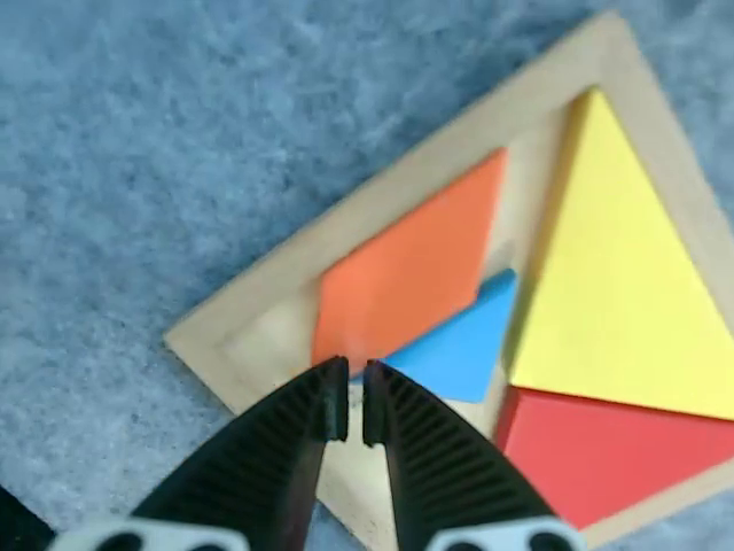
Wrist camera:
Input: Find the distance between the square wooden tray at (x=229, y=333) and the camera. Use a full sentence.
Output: From the viewpoint of this photo, the square wooden tray at (x=229, y=333) is 0.138 metres away.
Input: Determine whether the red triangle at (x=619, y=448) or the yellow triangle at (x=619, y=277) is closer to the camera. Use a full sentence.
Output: Looking at the red triangle at (x=619, y=448) and the yellow triangle at (x=619, y=277), what sits nearer the lens is the yellow triangle.
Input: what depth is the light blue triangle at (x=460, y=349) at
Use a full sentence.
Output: Seen from the camera, the light blue triangle at (x=460, y=349) lies at a depth of 0.142 metres.
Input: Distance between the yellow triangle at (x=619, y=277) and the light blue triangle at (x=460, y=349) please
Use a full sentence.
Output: Going straight from the yellow triangle at (x=619, y=277) to the light blue triangle at (x=460, y=349) covers 0.044 metres.
